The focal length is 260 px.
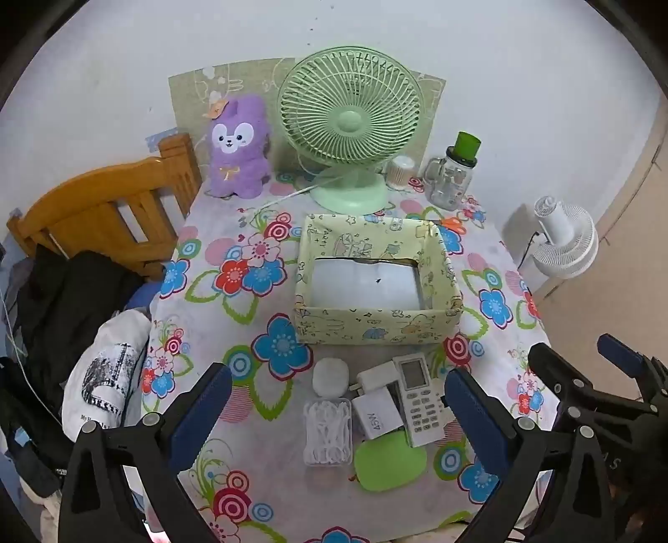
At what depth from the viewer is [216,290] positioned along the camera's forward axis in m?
0.380

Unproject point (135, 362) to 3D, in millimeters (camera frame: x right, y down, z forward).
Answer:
(-453, 160, 432)

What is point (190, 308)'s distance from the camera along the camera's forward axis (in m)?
0.358

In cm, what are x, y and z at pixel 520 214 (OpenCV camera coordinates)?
(70.1, -29.4, 76.2)

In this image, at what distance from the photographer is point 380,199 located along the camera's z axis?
51.7 cm

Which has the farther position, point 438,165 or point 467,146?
point 438,165

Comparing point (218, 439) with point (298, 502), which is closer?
point (298, 502)

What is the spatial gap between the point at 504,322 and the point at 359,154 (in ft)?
1.253

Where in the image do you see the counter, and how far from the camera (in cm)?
(259, 480), 24.1 cm

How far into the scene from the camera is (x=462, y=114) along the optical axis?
463mm

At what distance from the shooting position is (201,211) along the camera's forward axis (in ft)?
1.567

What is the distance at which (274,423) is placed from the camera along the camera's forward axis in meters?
0.285

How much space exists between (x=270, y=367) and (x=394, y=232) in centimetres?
26.0

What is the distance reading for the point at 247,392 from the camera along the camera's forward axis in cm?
30.2

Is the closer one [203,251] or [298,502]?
[298,502]

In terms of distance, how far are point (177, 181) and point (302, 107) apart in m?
0.390

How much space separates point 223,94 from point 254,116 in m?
0.104

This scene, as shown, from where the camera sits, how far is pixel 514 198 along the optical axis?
69.5cm

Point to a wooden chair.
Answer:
[105,209]
